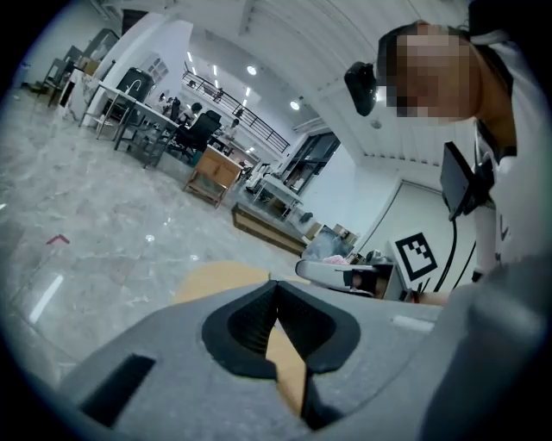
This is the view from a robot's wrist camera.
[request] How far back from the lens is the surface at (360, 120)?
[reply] 1.9 m
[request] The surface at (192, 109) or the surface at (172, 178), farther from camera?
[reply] the surface at (192, 109)
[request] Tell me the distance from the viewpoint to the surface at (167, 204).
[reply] 1.2 m
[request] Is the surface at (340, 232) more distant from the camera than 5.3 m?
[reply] no
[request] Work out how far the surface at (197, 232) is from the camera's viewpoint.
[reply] 1.2 m
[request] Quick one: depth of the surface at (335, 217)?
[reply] 2.9 m
